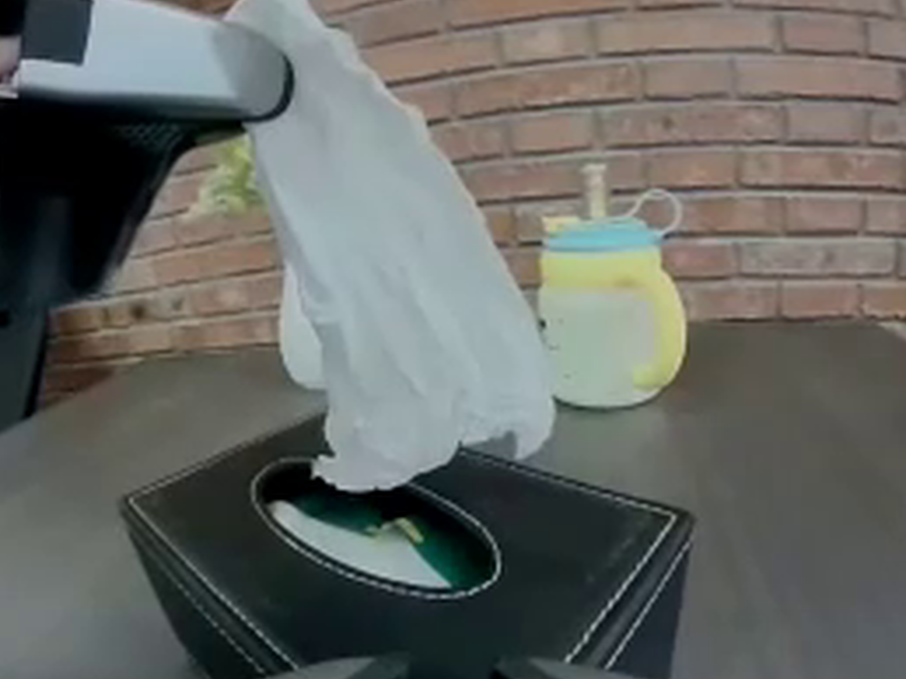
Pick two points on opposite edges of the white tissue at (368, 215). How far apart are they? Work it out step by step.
True span: about 5.9 cm
Edges: (276, 234), (469, 196)
Span in the image = sqrt((469 - 276)^2 + (234 - 196)^2) = 197 px
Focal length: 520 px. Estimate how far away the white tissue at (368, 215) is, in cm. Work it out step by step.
Depth = focal length * true span / span in the image = 520 * 5.9 / 197 = 15.6 cm
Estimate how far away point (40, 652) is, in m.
0.251
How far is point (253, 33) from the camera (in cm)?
12.8
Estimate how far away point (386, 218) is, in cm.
14.8
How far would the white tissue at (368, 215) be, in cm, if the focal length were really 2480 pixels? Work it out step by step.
Depth = focal length * true span / span in the image = 2480 * 5.9 / 197 = 74.3 cm
